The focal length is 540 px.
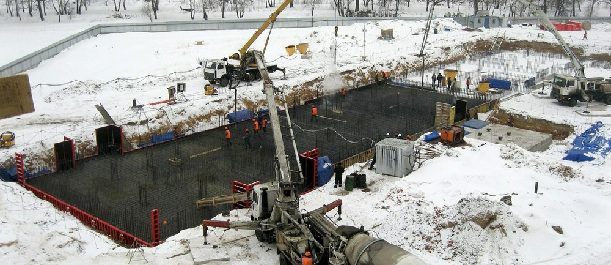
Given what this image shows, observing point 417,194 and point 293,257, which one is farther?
point 417,194

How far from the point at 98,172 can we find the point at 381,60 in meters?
27.6

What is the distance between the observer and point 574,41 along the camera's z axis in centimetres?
5694

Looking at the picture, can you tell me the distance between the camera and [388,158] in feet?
75.6

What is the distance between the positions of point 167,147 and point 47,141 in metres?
5.61

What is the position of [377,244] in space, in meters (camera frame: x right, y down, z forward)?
(1.75, 2.70, 12.95)

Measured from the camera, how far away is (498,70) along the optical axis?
152 ft

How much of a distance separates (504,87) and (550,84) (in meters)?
3.09

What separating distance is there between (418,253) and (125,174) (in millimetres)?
14036

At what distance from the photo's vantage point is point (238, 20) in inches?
2384

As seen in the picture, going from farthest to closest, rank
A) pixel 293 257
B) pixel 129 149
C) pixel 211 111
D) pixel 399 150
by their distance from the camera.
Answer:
pixel 211 111
pixel 129 149
pixel 399 150
pixel 293 257

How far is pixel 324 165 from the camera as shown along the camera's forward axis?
23094 mm

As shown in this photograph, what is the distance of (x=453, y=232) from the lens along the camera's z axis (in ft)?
56.2

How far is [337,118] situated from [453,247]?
17.2 metres

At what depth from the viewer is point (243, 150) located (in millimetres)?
27422

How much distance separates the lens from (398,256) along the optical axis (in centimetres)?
1211

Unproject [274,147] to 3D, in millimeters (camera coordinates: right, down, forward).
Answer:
(-1633, 793, 27828)

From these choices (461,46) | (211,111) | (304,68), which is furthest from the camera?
(461,46)

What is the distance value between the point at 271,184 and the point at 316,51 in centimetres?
3406

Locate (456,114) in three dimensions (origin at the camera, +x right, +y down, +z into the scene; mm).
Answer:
(9165, -1115, 32625)

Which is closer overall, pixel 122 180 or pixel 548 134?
pixel 122 180

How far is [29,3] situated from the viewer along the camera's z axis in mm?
71875

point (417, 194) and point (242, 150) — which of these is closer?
point (417, 194)
